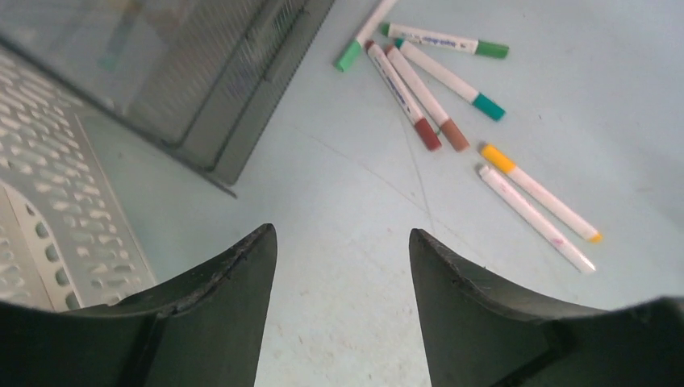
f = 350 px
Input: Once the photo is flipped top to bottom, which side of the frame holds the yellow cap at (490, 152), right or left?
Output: right
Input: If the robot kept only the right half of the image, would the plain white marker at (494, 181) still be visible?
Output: yes
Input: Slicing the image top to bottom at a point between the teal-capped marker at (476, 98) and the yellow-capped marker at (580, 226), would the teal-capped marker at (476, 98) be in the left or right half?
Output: left
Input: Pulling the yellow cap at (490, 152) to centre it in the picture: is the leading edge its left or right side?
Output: left
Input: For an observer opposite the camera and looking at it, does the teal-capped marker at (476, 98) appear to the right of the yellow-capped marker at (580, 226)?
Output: yes
